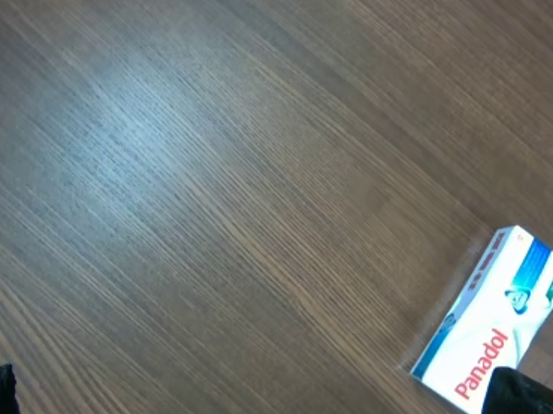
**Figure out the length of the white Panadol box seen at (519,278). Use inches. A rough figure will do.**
about 5 in

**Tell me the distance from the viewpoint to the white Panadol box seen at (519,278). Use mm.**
about 309 mm

